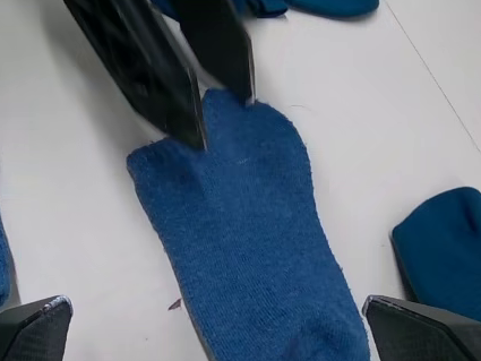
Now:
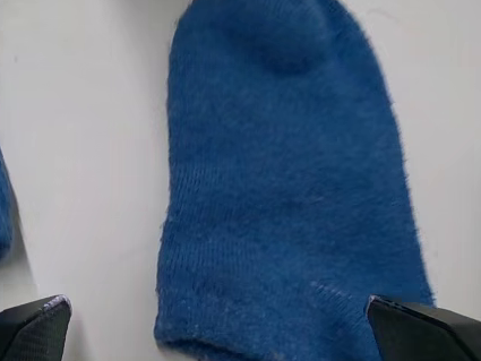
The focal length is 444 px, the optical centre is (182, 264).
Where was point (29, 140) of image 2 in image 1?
[23, 217]
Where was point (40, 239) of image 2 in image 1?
[29, 289]
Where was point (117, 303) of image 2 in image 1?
[84, 335]
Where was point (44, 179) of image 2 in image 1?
[33, 245]
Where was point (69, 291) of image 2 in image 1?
hidden
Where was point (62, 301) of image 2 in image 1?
on the gripper
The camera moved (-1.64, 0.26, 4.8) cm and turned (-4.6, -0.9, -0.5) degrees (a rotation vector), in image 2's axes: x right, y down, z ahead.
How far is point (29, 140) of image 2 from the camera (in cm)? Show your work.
Same point in image 1: (23, 217)
Lens distortion: small
With the camera's turn undone = (23, 217) rotated by (4.6, 0.9, 0.5) degrees = (30, 180)
Shift in y = 180 - 140 = 40 px
Pixels from centre = 180 - 264 = -84 px
Depth = (focal length * move down - pixels from centre * move ahead) / shift = (444 * 0.26 - (-84) * 4.8) / 40 = (115.44 - (-403.2)) / 40 = 518.64 / 40 = 13.0 cm
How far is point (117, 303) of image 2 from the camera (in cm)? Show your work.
Same point in image 1: (84, 335)
Lens distortion: small
With the camera's turn undone = (84, 335) rotated by (4.6, 0.9, 0.5) degrees = (92, 298)
Shift in x = 92 - 117 = -25 px
Pixels from centre = 92 - 182 = -90 px
Depth = (focal length * move right - pixels from centre * move ahead) / shift = (444 * (-1.64) - (-90) * 4.8) / (-25) = (-728.16 - (-432)) / (-25) = -296.16 / (-25) = 11.8 cm
